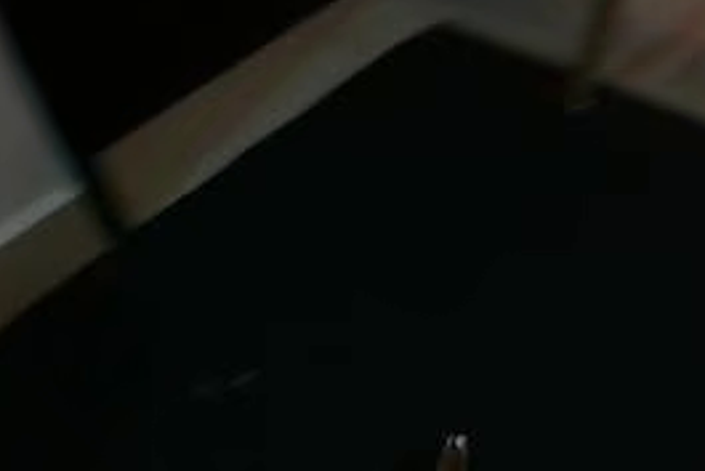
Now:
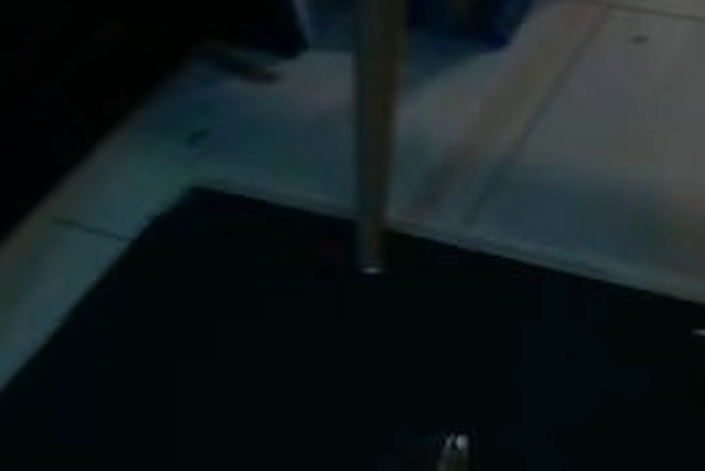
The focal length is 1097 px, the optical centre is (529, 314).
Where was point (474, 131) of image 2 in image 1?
[687, 22]
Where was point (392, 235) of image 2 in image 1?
[599, 86]
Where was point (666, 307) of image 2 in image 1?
out of view
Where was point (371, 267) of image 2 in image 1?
[575, 108]
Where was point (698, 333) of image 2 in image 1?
out of view
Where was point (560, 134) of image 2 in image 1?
out of view
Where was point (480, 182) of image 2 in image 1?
[684, 60]
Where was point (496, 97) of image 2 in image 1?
out of view
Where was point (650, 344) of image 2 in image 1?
out of view
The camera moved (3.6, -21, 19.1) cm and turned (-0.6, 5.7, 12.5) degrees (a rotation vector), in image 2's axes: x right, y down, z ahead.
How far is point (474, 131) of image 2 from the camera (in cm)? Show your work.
Match in image 1: (687, 22)
Lens distortion: small
With the camera's turn undone = (687, 22) rotated by (0.6, -5.7, -12.5) degrees = (510, -4)
Parallax in y = -4 - 131 = -135 px
Pixels from centre = -4 - 314 = -318 px
Depth = (focal length * move down - pixels from centre * move ahead) / parallax = (1097 * (-21) - (-318) * 19.1) / (-135) = (-23037 - (-6073.8)) / (-135) = -16963.2 / (-135) = 125.7 cm
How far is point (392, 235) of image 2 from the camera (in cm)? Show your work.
Match in image 1: (599, 86)
Lens distortion: small
With the camera's turn undone = (599, 86) rotated by (0.6, -5.7, -12.5) degrees = (438, 76)
Parallax in y = 76 - 235 = -159 px
Pixels from centre = 76 - 314 = -238 px
Depth = (focal length * move down - pixels from centre * move ahead) / parallax = (1097 * (-21) - (-238) * 19.1) / (-159) = (-23037 - (-4545.8)) / (-159) = -18491.2 / (-159) = 116.3 cm
